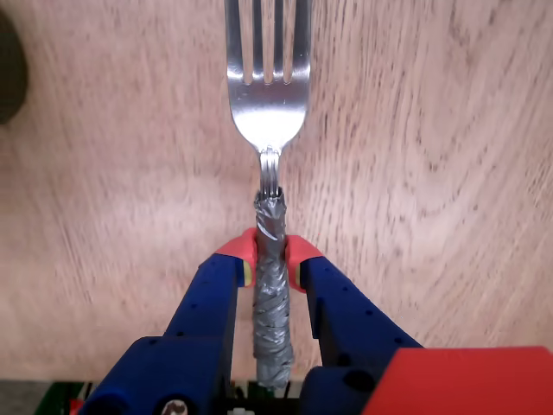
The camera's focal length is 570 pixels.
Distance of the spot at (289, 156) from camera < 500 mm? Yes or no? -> Yes.
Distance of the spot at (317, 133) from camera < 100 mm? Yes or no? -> No.
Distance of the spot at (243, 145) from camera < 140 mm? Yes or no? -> No.
